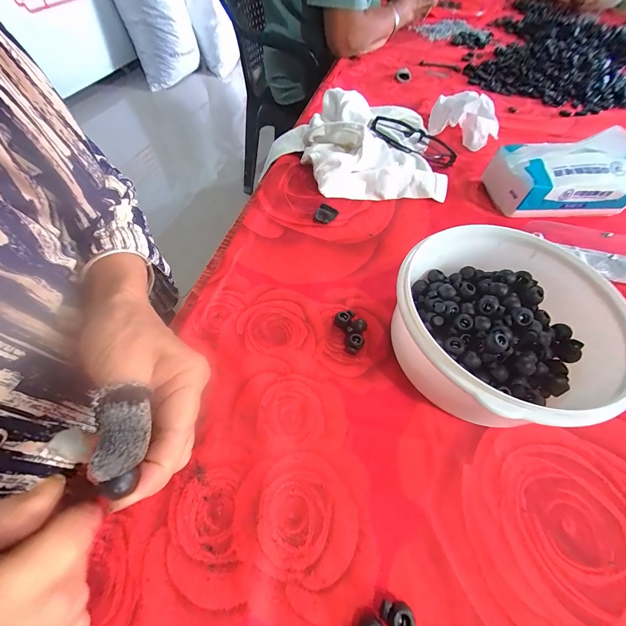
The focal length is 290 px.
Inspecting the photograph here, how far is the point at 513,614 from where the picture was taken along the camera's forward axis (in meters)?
0.172

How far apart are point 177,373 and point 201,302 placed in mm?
120

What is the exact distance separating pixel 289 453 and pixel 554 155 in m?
0.433

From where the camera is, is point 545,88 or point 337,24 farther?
point 337,24

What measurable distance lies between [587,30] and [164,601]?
123.2cm

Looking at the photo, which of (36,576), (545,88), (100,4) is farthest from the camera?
(100,4)

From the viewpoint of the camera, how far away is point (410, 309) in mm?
198

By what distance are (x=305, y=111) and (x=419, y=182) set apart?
27.8 centimetres

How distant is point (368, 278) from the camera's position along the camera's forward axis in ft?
1.031

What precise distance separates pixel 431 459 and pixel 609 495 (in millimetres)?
126

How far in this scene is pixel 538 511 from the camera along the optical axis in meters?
0.201

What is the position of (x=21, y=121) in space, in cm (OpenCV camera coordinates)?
(-18.0, -11.8, 17.6)

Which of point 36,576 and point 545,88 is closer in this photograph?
point 36,576

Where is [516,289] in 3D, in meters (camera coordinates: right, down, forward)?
(0.175, -0.020, 0.245)

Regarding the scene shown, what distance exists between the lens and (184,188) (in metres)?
2.082

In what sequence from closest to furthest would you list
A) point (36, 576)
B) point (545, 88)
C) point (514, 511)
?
point (36, 576), point (514, 511), point (545, 88)

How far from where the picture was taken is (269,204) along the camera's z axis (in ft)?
1.186

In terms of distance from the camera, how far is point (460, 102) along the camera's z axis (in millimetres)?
438

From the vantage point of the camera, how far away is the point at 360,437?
224mm

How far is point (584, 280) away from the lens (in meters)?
0.226

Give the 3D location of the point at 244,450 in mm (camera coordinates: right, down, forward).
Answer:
(-51, 102, 212)

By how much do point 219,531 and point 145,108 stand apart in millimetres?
2319

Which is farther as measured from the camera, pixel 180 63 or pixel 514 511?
pixel 180 63
